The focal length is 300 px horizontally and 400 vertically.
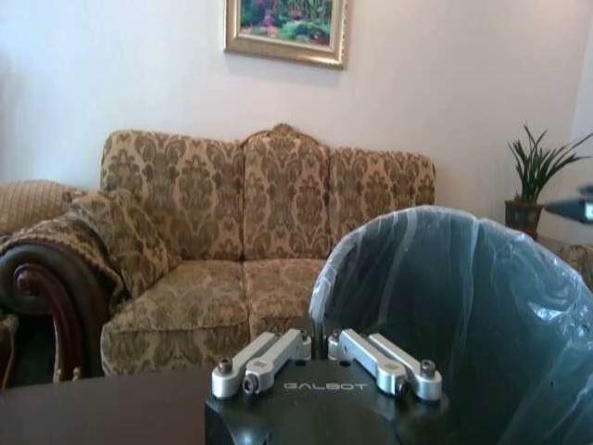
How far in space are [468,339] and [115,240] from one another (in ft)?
4.29

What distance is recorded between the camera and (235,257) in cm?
172.4

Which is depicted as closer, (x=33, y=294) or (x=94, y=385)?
(x=94, y=385)

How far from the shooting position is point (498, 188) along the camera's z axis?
2.55 meters

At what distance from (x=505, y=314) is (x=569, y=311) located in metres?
0.04

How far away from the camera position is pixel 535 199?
2360 millimetres

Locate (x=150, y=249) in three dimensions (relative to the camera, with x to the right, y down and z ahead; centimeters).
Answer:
(-67.2, 8.8, 134.8)

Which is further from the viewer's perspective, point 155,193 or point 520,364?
point 155,193

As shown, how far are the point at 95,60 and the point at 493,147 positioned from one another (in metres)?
2.92

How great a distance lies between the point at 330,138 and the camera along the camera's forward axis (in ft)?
7.11

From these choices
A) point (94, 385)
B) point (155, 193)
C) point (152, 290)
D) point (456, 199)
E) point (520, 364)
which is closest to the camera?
point (520, 364)

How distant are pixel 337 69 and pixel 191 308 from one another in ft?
5.16

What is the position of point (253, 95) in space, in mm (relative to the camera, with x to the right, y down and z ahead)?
(-312, -643, 2009)

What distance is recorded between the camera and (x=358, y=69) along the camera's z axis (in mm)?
2150

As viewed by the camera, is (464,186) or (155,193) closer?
(155,193)

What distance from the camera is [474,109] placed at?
2.41 m

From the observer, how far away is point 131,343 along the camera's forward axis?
3.591ft

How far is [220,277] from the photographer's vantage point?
145.9 cm

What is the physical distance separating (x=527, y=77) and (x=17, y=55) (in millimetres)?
3562

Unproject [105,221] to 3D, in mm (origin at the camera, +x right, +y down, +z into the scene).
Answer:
(-793, -8, 1218)

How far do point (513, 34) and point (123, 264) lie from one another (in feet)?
9.77

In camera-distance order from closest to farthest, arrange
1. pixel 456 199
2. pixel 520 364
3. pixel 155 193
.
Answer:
pixel 520 364 → pixel 155 193 → pixel 456 199

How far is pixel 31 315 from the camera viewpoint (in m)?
1.07
